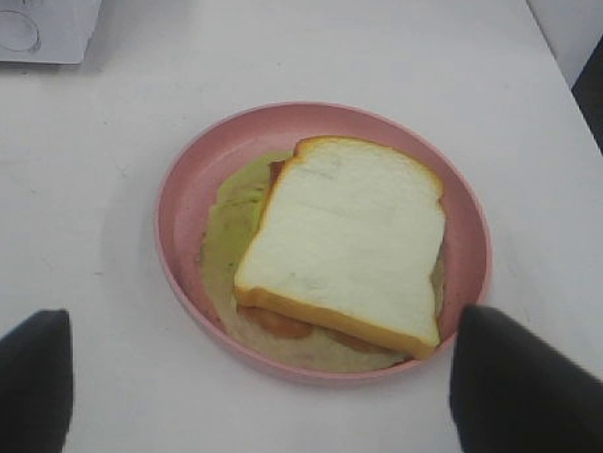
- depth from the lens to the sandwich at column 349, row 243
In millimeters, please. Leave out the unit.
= 378
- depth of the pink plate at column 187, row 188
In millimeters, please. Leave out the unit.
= 435
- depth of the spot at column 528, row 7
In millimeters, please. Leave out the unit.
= 635
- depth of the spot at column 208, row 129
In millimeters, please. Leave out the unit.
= 448
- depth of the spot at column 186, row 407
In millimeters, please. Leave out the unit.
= 366
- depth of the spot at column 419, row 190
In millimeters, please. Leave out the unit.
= 410
